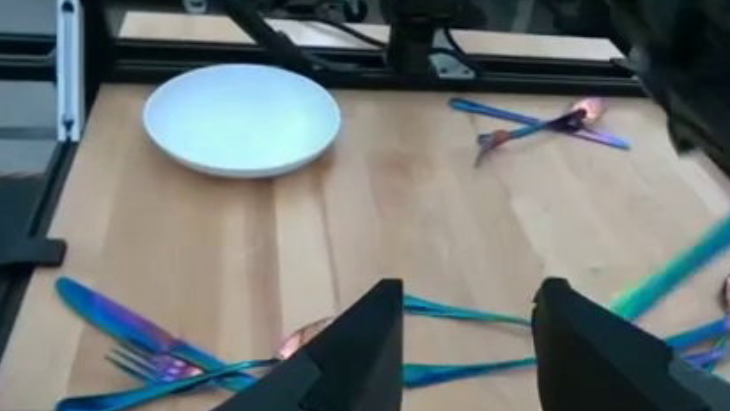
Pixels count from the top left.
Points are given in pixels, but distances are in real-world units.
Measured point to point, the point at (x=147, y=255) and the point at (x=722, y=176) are 0.632m apart.
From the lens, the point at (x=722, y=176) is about 0.654m away.
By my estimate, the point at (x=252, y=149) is 0.592m from the camera.
